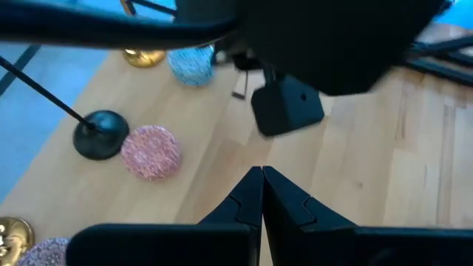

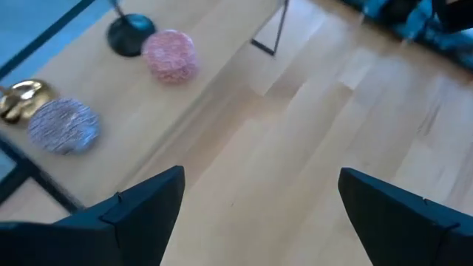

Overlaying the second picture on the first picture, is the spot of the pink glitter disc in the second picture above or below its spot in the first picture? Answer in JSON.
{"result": "above"}
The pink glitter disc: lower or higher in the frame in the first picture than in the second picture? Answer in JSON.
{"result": "lower"}
